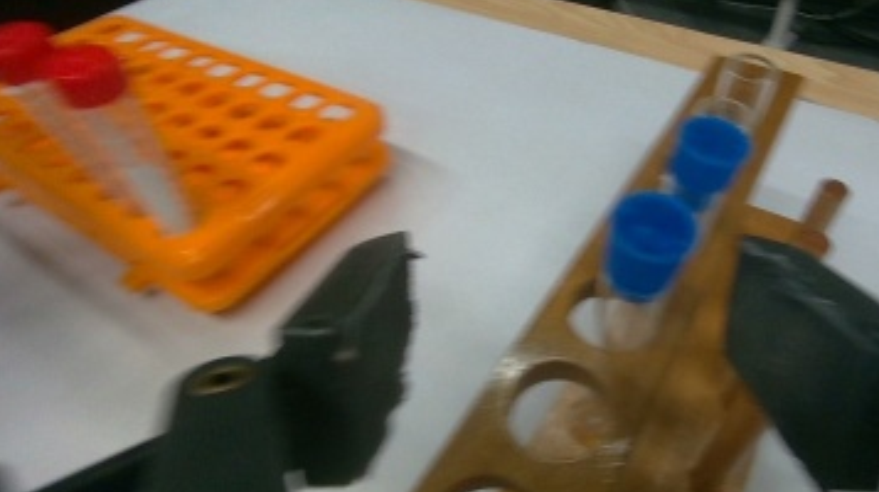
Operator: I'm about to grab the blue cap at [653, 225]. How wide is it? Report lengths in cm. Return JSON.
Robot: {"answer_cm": 1.4}
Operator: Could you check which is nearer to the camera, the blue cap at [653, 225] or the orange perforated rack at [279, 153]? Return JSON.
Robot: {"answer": "blue cap"}
